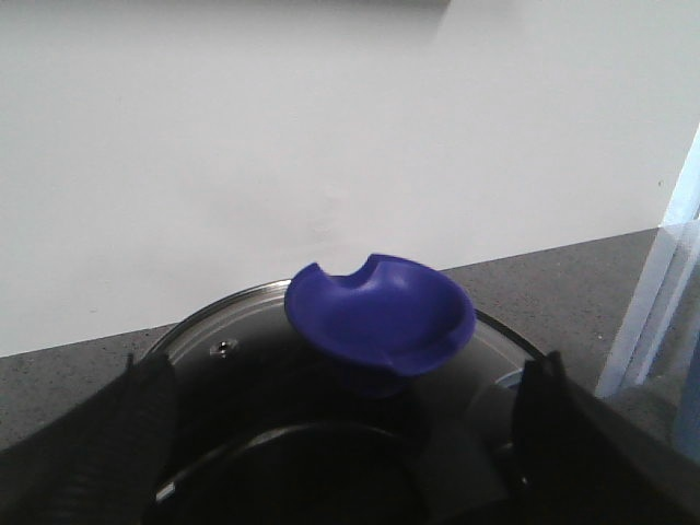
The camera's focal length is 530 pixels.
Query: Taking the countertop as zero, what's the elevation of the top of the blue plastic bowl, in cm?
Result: 19.4
